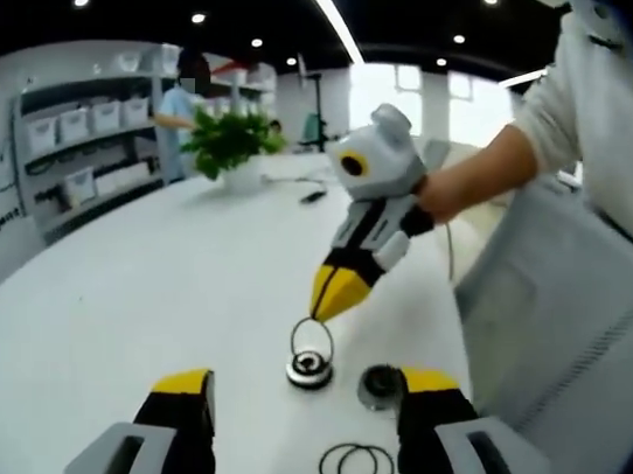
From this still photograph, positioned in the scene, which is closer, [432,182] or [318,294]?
[318,294]

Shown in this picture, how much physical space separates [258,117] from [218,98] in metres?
2.963

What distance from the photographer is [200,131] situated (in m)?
0.697

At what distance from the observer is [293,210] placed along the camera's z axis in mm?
623

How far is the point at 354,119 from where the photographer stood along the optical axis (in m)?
4.753

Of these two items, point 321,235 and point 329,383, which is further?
point 321,235

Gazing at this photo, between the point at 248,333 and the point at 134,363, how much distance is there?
143 millimetres

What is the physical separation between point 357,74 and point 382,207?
214.08 inches

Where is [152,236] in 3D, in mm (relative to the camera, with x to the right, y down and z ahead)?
(-401, -8, 514)

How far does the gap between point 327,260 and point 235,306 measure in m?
0.148

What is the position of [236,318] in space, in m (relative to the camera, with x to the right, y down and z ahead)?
(-0.096, 0.097, 0.277)

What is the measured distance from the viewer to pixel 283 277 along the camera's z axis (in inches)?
14.11

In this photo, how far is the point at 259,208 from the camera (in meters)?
0.653

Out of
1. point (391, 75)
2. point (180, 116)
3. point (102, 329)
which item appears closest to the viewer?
point (102, 329)

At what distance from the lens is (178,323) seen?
26.1cm

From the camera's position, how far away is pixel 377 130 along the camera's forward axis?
197 millimetres

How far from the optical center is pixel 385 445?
0.138 metres

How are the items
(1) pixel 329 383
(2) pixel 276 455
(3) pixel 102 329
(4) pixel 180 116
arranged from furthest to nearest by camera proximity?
(4) pixel 180 116, (3) pixel 102 329, (1) pixel 329 383, (2) pixel 276 455

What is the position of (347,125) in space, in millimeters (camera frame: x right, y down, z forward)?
(674, -2349, 4832)

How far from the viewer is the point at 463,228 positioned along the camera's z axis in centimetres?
246.9

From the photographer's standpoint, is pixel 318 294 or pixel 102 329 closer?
pixel 318 294

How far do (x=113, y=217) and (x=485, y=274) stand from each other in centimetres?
108.4

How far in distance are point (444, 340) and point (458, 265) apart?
6.109ft
